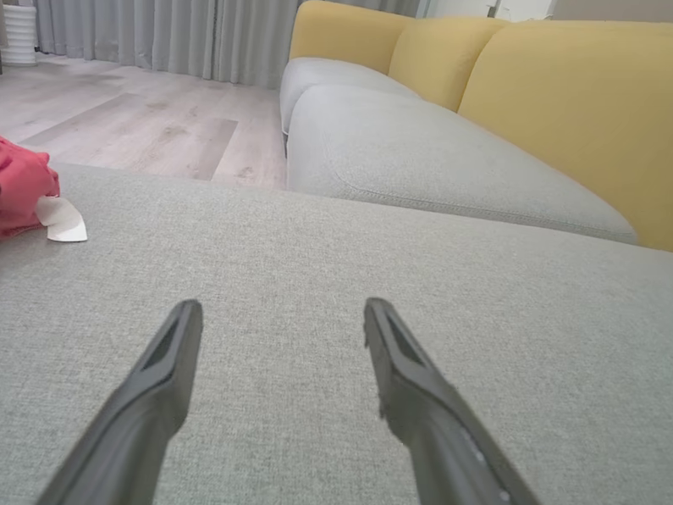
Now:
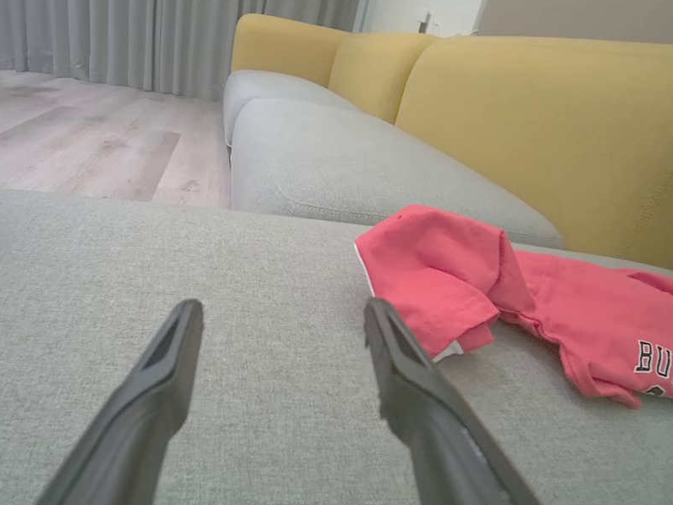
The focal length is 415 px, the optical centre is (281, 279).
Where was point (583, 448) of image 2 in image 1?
[656, 438]
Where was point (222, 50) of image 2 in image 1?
[281, 38]
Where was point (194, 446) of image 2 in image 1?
[268, 399]
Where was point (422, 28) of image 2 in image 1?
[491, 12]
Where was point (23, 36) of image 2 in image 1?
[91, 26]
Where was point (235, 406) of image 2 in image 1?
[306, 368]
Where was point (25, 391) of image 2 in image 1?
[117, 341]
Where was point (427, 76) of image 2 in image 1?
[495, 63]
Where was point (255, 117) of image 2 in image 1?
[314, 104]
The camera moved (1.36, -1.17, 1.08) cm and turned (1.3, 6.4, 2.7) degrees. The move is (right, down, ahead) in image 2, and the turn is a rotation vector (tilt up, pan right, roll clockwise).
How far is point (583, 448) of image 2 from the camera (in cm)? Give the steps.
In image 1: (656, 438)
Lens distortion: too large to triangulate
Estimated depth ~ 21.8 cm
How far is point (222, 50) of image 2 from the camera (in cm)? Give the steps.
In image 1: (281, 38)
Lens distortion: small
Corrected for the turn = (281, 38) rotated by (-1.3, -6.4, -2.7) degrees = (224, 50)
Shift in x = 224 - 222 = 2 px, too small to triangulate
Estimated depth ~ 333.5 cm
